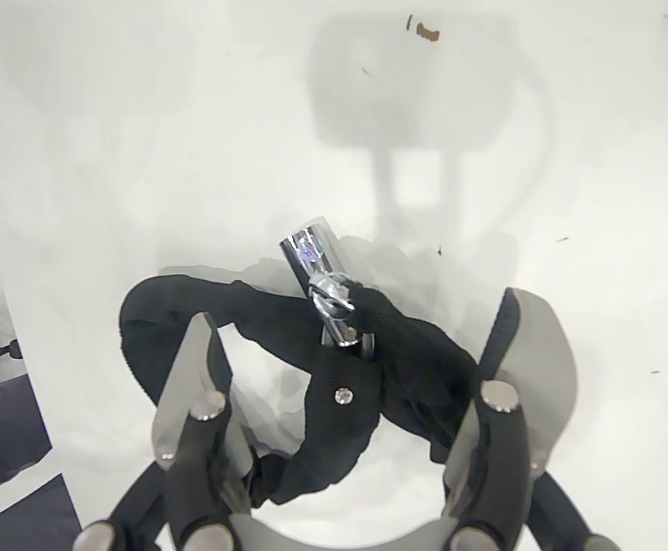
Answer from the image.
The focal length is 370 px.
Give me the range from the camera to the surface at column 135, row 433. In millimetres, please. 209
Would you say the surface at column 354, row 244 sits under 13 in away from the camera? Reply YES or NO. YES
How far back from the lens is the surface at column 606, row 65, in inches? 4.4
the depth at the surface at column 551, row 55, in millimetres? 114
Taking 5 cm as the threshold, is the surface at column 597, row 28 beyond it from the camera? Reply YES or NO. YES
